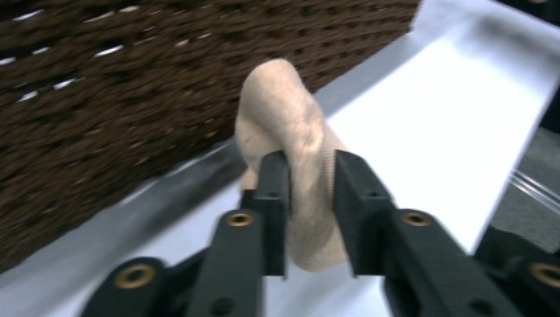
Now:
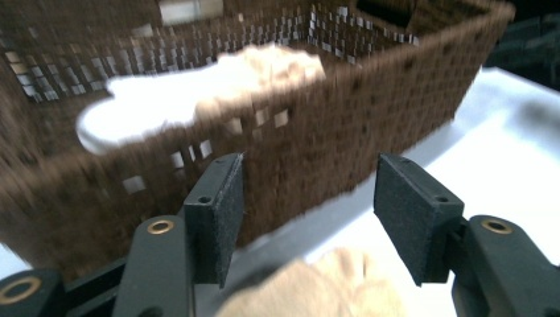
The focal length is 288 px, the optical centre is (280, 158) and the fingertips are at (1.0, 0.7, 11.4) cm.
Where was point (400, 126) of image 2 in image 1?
[353, 20]
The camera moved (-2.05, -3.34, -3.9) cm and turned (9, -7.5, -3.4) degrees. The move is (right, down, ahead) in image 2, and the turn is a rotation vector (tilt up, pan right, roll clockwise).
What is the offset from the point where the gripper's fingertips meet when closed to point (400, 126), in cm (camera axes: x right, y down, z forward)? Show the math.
Same point in image 1: (353, 20)
Lens distortion: small
With the camera's turn undone = (353, 20) rotated by (-9, 7.5, 3.4) degrees = (396, 73)
Disparity in y = 73 − 126 = -53 px
Pixels from centre = 73 − 158 = -85 px
Depth = (focal length × move down − pixels from centre × move ahead) ÷ disparity = (288 × (-3.34) − (-85) × (-3.9)) ÷ (-53) = (-961.92 − 331.5) ÷ (-53) = -1293.42 ÷ (-53) = 24.4 cm
Right of the camera = (x − centre x) × depth ÷ focal length = (400 − 280) × 24.4 ÷ 288 = 10.2 cm
Down from the camera = (y − centre y) × depth ÷ focal length = (126 − 158) × 24.4 ÷ 288 = -2.7 cm
Offset = (right, down, depth) − fingertips = (10.2, -2.7, 24.4) − (1.0, 0.7, 11.4) = (9.2, -3.4, 13.0) cm
Between the fingers? no
